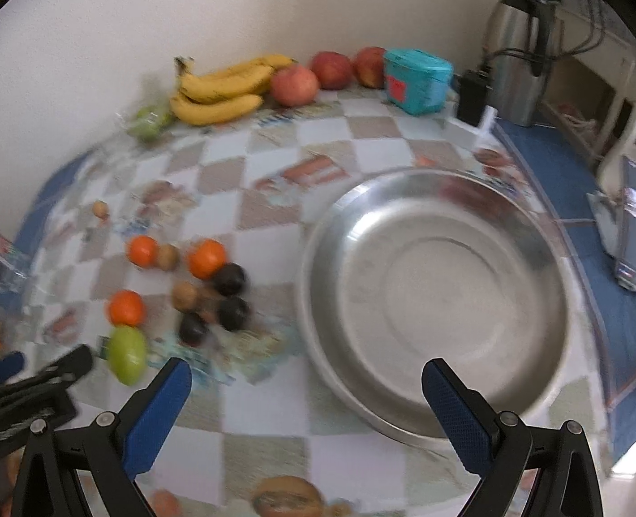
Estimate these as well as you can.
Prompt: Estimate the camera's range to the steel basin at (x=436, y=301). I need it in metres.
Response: Close to 0.201 m.

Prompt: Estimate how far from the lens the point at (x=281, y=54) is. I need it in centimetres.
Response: Estimated at 36.5 cm.

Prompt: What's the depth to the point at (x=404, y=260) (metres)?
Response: It's 0.222 m away.

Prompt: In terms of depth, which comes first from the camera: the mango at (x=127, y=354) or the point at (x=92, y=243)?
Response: The closer one is the mango at (x=127, y=354).

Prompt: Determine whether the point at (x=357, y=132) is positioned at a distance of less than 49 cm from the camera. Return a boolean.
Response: true

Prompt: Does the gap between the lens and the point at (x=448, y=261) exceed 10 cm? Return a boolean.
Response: true

